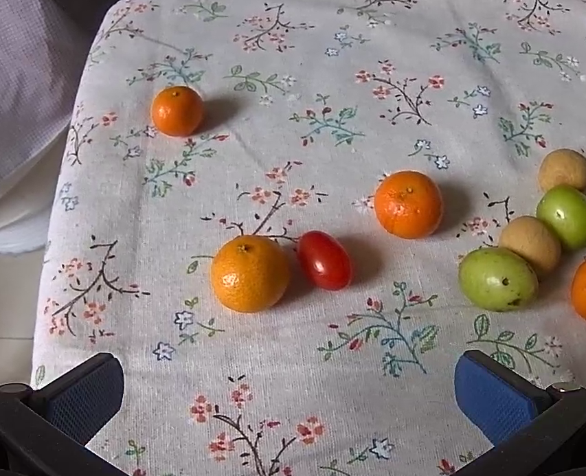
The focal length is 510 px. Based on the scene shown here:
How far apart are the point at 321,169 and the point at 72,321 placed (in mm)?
149

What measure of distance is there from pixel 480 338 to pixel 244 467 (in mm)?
116

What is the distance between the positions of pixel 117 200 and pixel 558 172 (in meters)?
0.232

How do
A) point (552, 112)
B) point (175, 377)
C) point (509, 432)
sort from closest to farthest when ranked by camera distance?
point (509, 432)
point (175, 377)
point (552, 112)

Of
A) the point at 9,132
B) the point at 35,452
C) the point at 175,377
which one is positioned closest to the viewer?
the point at 35,452

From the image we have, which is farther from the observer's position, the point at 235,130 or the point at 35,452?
the point at 235,130

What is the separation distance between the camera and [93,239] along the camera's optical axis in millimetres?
251

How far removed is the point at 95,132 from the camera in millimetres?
294

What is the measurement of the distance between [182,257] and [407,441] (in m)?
0.135

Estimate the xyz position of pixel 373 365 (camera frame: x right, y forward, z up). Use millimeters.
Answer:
(34, 212, -54)

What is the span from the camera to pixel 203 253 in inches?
9.75

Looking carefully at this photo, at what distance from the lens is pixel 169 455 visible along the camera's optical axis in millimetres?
194

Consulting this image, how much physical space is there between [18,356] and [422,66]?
1.852ft

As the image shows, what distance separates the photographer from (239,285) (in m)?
0.211

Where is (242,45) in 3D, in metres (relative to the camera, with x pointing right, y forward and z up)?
(-0.034, 0.334, 0.132)

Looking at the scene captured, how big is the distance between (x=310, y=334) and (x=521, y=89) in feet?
0.690

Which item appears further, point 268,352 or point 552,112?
point 552,112

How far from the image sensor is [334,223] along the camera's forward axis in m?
0.253

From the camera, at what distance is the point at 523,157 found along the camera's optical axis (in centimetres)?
26.8

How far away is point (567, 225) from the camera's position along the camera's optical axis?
0.720 feet

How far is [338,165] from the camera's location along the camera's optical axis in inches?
10.74

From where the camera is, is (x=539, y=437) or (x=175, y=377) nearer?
(x=539, y=437)

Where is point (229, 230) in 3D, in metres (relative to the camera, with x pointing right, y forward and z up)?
(-0.032, 0.255, 0.004)
